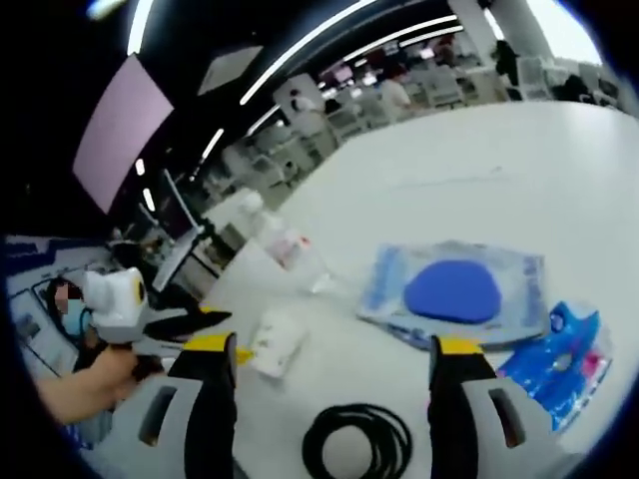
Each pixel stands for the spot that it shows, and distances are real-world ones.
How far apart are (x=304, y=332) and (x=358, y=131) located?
3003 mm

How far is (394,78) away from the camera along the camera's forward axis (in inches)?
70.16

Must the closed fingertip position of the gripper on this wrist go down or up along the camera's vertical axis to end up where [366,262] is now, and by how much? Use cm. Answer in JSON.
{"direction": "up", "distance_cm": 2.6}

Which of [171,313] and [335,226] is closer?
[171,313]

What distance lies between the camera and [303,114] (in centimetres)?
291.7

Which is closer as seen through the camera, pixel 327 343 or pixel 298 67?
pixel 327 343

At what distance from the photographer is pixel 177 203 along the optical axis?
56.6 cm

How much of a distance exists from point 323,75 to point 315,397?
3.853 meters

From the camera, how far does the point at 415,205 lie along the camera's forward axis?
35.2 cm

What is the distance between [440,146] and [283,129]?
16.048 feet

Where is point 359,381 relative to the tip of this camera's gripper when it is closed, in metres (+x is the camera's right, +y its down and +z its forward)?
(0.020, 0.091, 0.060)

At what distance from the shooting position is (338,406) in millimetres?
168

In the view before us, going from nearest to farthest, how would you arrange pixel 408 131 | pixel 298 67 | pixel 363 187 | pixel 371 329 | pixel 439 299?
pixel 439 299 < pixel 371 329 < pixel 363 187 < pixel 408 131 < pixel 298 67

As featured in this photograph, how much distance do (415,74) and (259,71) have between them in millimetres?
3199

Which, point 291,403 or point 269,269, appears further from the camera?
point 269,269

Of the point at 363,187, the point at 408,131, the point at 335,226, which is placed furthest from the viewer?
the point at 408,131

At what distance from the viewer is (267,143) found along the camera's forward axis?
4554 mm

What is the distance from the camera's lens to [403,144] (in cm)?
60.3

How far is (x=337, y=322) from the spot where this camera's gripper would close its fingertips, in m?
0.145

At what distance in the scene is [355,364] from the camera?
8.12 inches

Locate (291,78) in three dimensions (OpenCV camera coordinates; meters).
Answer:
(-0.891, -3.786, 3.693)

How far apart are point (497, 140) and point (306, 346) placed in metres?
0.591

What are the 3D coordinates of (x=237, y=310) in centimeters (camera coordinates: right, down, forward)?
(-20.5, 14.9, 41.8)

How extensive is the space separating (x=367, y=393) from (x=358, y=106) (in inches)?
117.52

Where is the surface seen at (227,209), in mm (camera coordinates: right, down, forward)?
(-1066, -357, 1991)

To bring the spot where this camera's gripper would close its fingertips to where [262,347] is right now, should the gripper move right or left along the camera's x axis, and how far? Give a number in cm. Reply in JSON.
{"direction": "left", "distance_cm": 9.3}

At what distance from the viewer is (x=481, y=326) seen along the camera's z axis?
152mm
